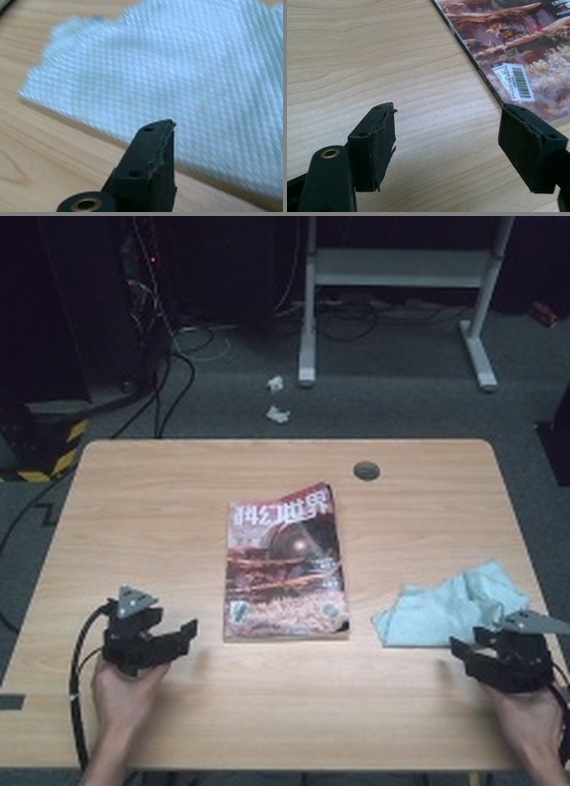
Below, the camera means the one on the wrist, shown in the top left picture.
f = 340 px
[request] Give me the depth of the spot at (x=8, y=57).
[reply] 19.5 cm.
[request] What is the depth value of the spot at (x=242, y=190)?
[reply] 12.1 cm.
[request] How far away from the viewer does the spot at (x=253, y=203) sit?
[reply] 11.7 cm.
